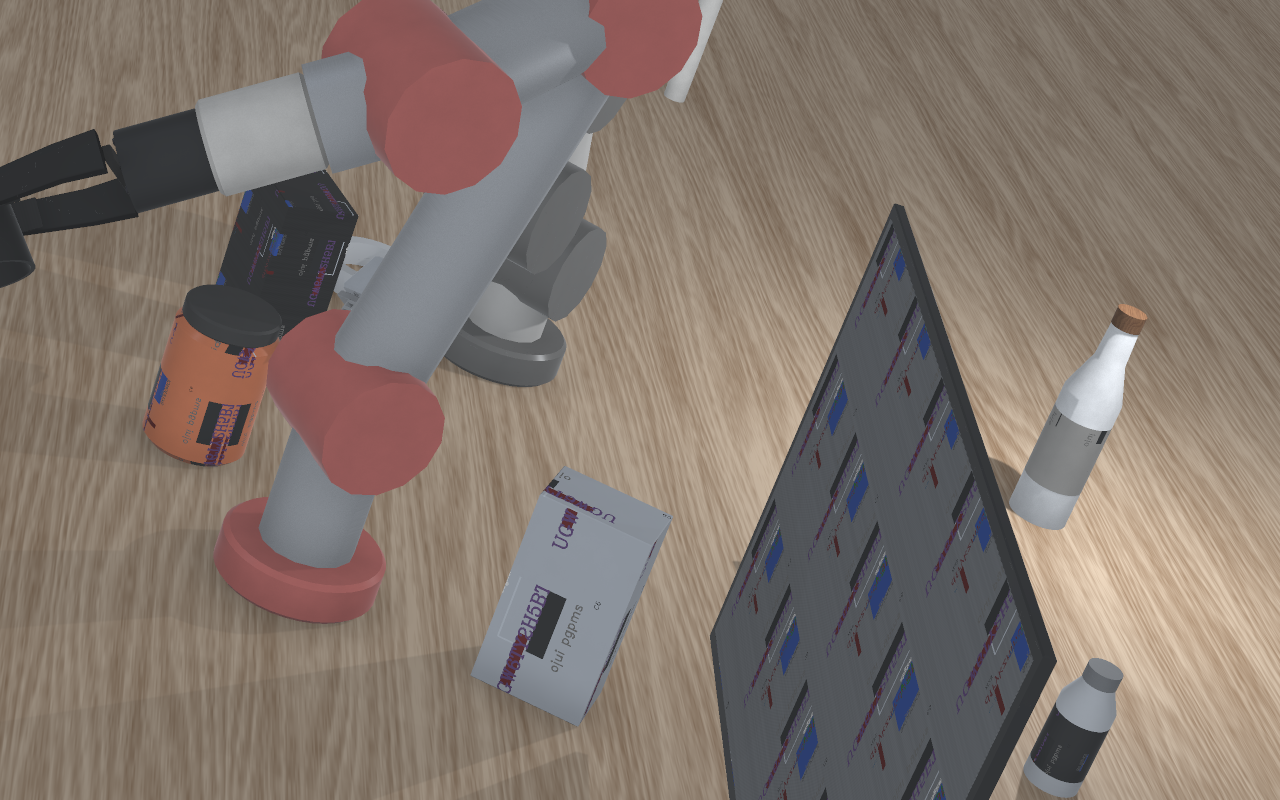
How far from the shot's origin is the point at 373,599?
2.06 m

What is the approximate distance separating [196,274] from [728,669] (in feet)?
2.49

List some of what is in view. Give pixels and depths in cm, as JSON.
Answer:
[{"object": "jar", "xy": [212, 376], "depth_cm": 213.0}]

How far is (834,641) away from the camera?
1735 mm

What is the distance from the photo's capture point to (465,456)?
235.0cm

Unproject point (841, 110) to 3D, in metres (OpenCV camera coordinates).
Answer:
(0.271, -0.389, 3.623)

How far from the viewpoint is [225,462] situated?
217.7 cm

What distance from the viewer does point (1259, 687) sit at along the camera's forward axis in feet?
8.20

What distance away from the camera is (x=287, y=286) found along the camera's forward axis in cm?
230.3

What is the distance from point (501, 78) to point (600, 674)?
49.5 cm

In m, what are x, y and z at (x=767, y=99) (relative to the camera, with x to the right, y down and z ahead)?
(0.168, -0.396, 3.552)

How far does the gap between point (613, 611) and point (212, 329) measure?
403 mm

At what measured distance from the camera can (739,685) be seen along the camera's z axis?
1934 mm

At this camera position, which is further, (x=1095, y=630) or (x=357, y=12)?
(x=1095, y=630)

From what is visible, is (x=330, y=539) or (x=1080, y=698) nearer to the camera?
(x=330, y=539)

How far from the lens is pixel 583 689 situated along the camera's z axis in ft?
6.60

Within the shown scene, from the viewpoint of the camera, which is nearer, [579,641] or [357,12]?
[357,12]

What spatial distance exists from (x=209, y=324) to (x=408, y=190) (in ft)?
2.45
